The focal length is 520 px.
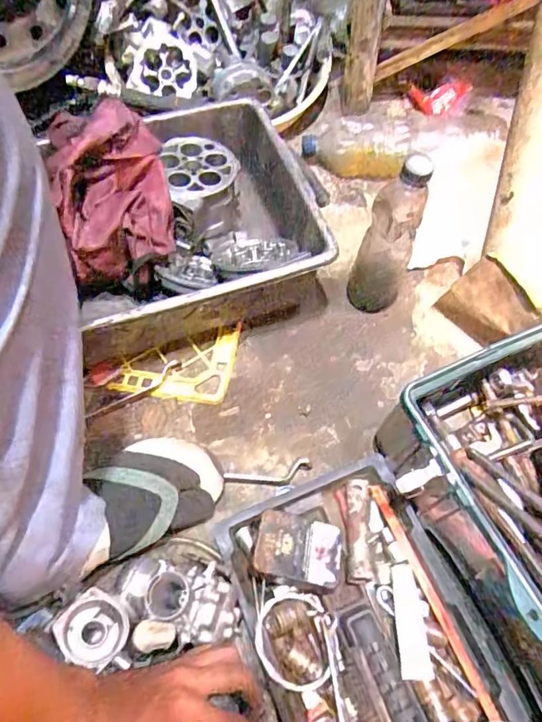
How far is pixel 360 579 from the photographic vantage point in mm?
551

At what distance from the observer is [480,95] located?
0.904 m

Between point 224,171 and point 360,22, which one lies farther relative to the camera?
point 360,22

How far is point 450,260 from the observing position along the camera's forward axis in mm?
770

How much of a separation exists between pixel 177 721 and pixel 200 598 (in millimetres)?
116

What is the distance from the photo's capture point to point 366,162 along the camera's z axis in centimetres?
84.8

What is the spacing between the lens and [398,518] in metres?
0.585

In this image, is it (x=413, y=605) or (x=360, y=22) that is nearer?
(x=413, y=605)

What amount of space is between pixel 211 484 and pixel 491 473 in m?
0.304

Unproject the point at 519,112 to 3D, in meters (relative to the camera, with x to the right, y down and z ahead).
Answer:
(0.261, -0.262, 0.552)

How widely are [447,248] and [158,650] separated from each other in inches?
24.86

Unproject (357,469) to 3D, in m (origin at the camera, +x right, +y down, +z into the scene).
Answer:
(0.098, 0.123, 0.596)

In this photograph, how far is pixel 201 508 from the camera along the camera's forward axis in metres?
0.584

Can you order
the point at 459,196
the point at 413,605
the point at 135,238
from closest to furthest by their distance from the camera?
the point at 413,605 < the point at 135,238 < the point at 459,196

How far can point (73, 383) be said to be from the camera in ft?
1.447

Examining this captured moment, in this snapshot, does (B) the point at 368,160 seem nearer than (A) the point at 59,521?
No

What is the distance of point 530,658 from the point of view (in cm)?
48.9

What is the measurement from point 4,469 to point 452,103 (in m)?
0.887

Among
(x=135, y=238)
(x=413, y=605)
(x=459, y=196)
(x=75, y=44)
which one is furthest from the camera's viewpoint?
(x=75, y=44)

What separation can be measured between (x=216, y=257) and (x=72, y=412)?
1.160 feet

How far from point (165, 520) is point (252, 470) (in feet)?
0.417

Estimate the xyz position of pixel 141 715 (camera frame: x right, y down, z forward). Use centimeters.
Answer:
(-9.6, 26.2, 38.8)

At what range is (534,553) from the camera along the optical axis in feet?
1.752
